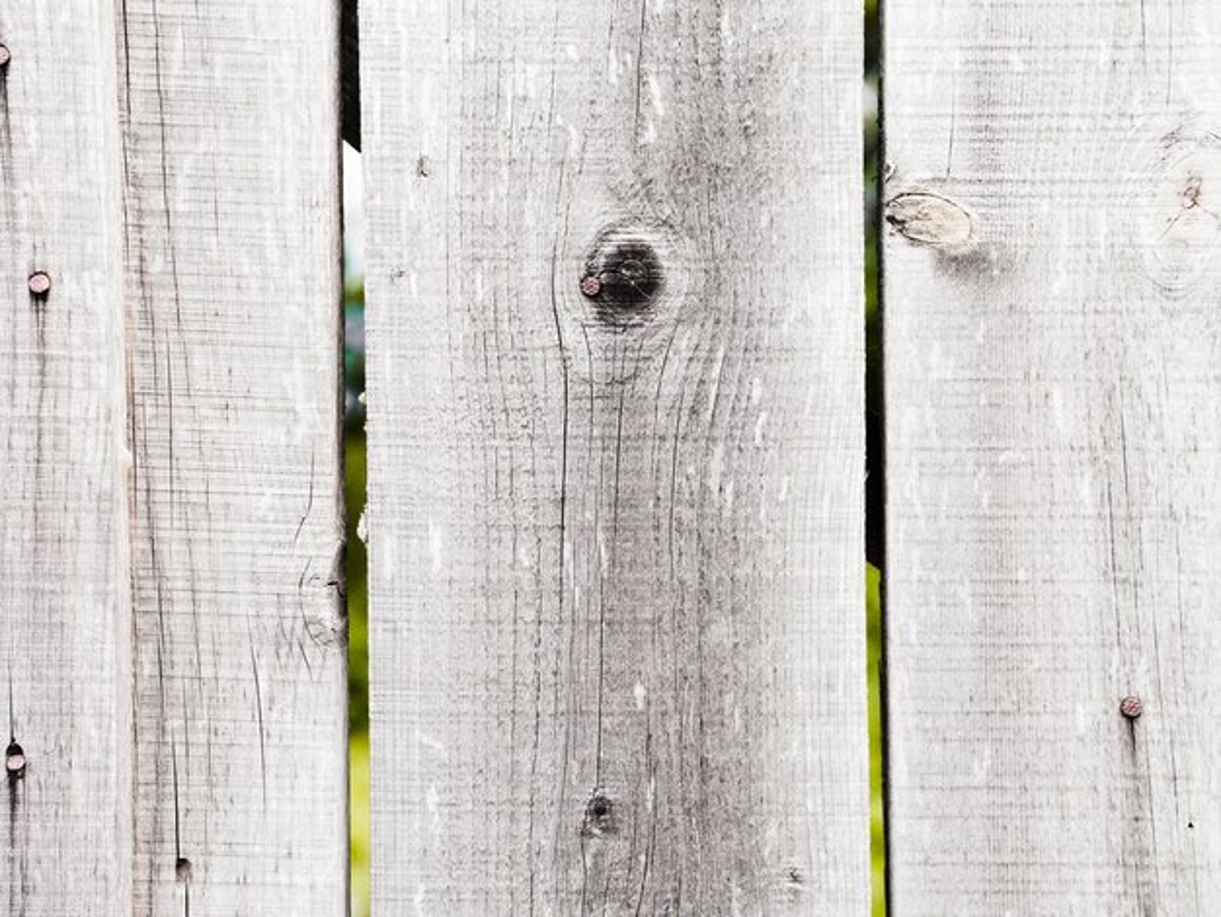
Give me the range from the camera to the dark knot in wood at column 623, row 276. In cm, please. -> Approx. 60.6cm.
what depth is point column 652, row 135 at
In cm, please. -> Approx. 60.4cm.
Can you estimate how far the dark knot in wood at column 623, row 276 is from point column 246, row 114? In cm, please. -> Approx. 12.0cm.
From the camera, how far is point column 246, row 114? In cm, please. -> Approx. 61.3cm.
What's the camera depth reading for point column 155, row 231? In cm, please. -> Approx. 61.7cm.
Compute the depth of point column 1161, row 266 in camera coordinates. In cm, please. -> Approx. 60.5cm.
